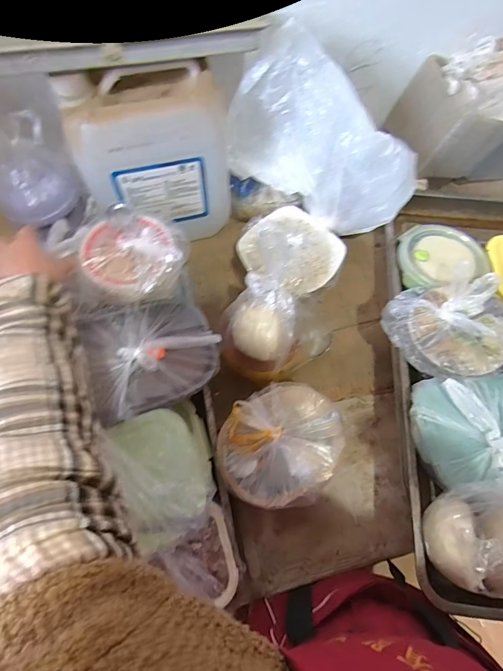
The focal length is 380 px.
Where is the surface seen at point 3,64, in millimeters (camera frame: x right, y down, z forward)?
(-303, -331, 459)

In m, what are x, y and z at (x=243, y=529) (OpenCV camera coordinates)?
(-0.012, 0.281, 0.544)

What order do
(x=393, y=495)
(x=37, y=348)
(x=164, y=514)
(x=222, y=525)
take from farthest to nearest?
(x=393, y=495), (x=222, y=525), (x=164, y=514), (x=37, y=348)

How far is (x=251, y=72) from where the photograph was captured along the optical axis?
21.31 inches

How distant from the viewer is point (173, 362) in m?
0.503

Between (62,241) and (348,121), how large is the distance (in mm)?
445

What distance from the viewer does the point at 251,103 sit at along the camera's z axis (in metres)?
0.570

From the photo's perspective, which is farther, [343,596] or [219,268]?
[219,268]

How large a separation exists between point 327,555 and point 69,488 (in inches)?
16.75

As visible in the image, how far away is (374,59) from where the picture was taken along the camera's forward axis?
672 millimetres

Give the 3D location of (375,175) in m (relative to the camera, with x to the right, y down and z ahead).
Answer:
(0.196, -0.252, 0.592)

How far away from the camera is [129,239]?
51.6 cm

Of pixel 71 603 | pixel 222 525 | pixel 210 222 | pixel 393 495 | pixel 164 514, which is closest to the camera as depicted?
pixel 71 603

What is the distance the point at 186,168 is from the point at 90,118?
0.455 feet

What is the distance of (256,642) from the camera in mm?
223

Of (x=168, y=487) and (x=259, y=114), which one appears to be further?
(x=259, y=114)

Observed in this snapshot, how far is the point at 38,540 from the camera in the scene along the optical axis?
0.657ft

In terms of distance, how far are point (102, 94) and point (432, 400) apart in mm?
603

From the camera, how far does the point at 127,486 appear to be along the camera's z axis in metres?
0.420

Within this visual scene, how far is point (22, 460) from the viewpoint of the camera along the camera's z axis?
0.787 feet

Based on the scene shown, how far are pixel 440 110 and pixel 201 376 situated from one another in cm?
63.8

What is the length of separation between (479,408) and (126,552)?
0.456 m

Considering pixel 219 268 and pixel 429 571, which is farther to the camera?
pixel 219 268
